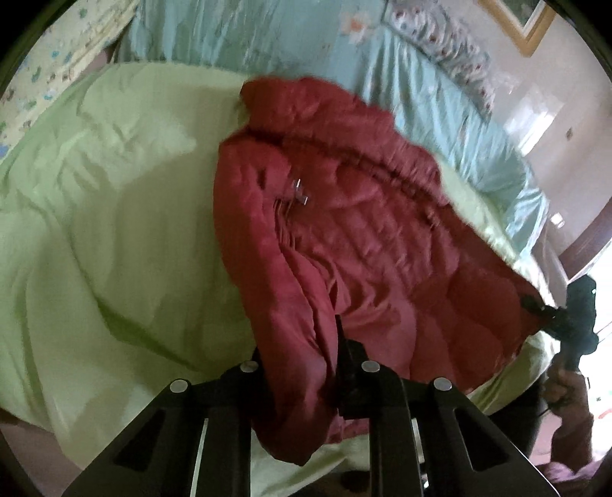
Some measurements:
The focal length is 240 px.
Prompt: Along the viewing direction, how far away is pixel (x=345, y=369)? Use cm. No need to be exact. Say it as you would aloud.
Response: eight centimetres

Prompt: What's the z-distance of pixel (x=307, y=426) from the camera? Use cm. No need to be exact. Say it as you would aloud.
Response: seven centimetres

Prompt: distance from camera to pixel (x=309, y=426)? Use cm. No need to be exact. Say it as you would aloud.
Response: seven centimetres

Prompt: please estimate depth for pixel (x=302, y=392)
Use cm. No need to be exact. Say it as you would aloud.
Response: seven centimetres

